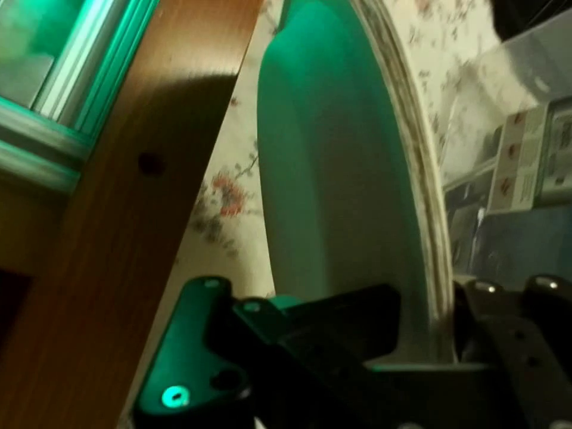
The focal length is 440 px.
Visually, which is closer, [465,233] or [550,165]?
[550,165]

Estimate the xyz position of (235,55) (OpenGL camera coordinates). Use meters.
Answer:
(-0.035, 0.111, -0.308)

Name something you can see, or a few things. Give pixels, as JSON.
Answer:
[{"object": "plate", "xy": [335, 167]}]

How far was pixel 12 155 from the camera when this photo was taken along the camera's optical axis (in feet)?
0.841

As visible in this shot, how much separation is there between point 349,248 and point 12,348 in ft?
0.565

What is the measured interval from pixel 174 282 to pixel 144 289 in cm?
13.1

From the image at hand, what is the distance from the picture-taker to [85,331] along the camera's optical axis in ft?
0.765

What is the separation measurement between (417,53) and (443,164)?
168mm

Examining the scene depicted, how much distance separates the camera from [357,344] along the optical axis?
97 mm

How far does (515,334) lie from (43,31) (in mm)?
295

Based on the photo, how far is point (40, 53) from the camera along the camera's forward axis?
26.6 centimetres

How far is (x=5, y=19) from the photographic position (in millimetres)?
261

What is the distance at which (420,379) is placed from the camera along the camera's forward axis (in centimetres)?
8.4

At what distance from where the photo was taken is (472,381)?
89 mm

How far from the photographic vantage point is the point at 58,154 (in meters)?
0.266

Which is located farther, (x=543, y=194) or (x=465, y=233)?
(x=465, y=233)

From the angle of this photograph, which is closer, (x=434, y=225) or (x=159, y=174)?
(x=434, y=225)

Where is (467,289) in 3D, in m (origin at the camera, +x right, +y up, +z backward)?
(0.053, -0.022, -0.124)
